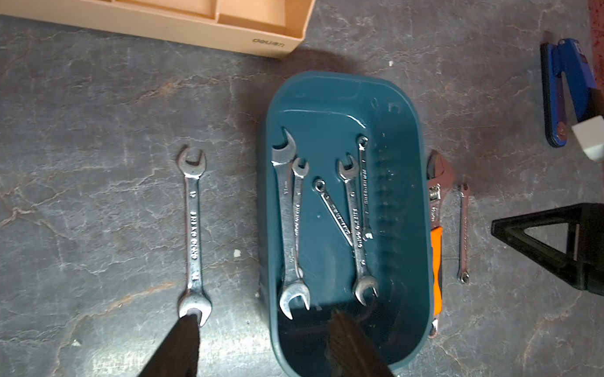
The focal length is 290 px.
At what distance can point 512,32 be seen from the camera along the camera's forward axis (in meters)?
0.492

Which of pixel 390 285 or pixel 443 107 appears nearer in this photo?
pixel 390 285

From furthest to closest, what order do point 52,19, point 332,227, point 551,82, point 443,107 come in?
point 551,82 > point 443,107 > point 332,227 > point 52,19

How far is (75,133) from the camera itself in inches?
8.84

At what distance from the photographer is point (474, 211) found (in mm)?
439

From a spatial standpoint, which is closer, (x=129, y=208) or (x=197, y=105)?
(x=129, y=208)

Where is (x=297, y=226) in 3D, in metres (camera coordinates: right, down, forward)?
(-0.007, 0.035, 0.311)

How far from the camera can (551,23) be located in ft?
1.769

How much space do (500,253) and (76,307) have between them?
510 millimetres

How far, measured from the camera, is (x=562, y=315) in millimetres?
512

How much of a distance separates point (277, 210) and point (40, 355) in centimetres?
22.2

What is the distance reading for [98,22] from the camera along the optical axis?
0.217 metres

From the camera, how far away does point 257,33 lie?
0.250 m

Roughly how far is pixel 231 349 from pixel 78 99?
0.830ft

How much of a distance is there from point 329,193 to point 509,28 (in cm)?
41.2

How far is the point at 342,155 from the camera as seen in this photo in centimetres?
34.0

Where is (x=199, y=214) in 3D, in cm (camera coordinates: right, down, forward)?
(-9.6, 2.3, 26.8)

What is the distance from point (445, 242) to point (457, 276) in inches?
1.74

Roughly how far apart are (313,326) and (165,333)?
0.468ft

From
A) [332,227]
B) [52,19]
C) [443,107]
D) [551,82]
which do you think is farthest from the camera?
[551,82]

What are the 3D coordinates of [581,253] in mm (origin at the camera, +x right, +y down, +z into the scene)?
(221, 47, 274)

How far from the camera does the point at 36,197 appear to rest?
8.38 inches

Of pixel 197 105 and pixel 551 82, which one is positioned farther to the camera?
pixel 551 82
